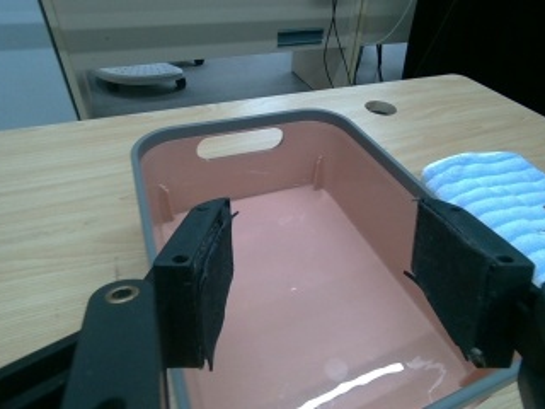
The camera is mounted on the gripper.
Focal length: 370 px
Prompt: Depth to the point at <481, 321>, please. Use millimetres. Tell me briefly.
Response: Depth: 71 millimetres.

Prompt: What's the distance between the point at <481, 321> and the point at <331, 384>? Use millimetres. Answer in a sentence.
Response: It comes to 196 millimetres.

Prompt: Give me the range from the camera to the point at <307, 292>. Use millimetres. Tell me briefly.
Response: Somewhere near 297 millimetres.

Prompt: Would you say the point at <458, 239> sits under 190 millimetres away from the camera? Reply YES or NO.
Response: YES.

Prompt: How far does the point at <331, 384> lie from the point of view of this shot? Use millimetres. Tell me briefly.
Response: Looks like 242 millimetres.

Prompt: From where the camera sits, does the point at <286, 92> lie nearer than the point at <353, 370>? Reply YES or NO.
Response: NO.

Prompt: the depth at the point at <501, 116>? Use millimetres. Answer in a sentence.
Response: The camera is 568 millimetres from the point at <501, 116>.

